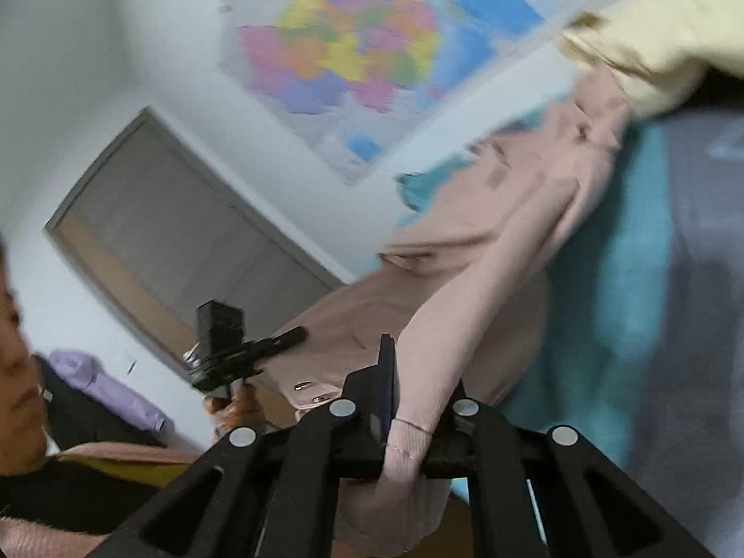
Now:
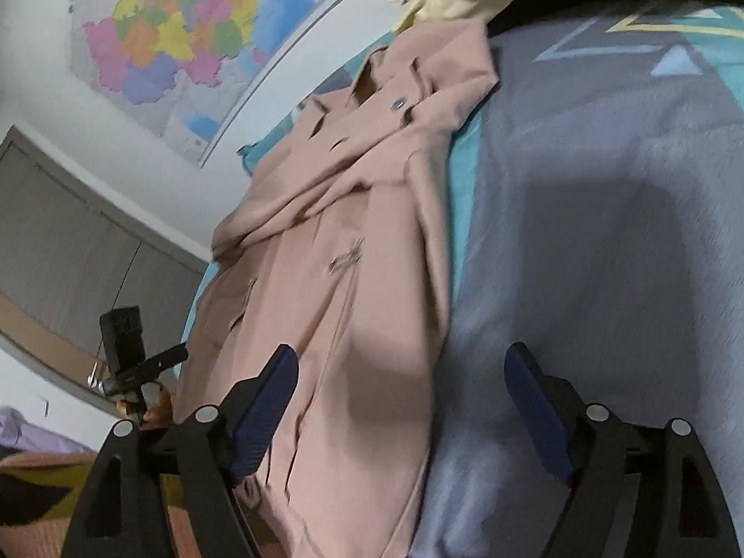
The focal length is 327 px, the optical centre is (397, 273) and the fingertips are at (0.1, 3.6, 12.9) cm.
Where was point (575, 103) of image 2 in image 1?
[741, 205]
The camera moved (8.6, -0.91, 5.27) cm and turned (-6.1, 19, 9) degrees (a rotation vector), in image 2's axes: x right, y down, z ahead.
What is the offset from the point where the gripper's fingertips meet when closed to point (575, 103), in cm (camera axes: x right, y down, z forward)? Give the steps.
In image 1: (741, 205)
Lens distortion: too large to triangulate
Depth by eye ≈ 13.9 cm
Right of the camera ≈ 9.5 cm
Down from the camera ≈ -9.1 cm
From the fingertips = (right, down, depth) - fingertips = (9.5, -9.1, 13.9) - (0.1, 3.6, 12.9) = (9.4, -12.7, 1.0) cm
Would the fingertips close on that exact spot? no
